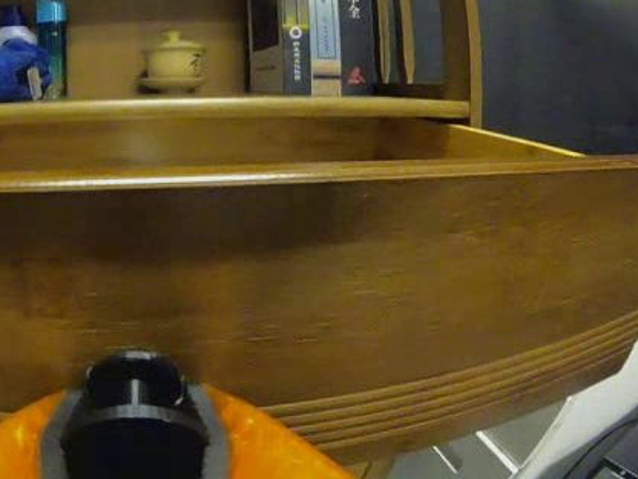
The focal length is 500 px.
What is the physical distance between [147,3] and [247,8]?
5.71 inches

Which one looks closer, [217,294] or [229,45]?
[217,294]

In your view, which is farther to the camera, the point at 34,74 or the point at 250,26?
the point at 250,26

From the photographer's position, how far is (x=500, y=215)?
0.17 metres

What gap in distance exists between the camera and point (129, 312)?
0.453 ft

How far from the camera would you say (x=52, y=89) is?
566mm

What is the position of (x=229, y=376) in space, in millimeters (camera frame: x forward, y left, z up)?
(159, 27, -52)

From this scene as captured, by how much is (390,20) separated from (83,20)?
1.379 feet

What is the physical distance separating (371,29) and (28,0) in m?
0.48

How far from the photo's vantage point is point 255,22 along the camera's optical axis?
59.1 cm

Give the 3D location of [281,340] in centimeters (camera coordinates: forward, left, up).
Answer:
(16.0, 1.1, -3.7)

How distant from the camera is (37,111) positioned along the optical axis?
0.30m

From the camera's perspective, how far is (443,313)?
0.591ft

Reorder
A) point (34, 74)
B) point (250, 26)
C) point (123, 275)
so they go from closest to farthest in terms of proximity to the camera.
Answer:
point (123, 275) → point (34, 74) → point (250, 26)

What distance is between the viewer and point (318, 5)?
494mm

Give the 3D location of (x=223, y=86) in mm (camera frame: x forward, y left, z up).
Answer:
(679, 128, 249)

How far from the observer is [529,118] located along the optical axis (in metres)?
1.63

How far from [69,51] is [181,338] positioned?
2.068 ft

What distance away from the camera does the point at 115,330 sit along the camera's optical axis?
5.47 inches

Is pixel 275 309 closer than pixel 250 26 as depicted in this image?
Yes

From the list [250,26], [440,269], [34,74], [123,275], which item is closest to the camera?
[123,275]

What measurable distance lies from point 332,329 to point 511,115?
1.68m

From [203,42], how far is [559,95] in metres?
1.47
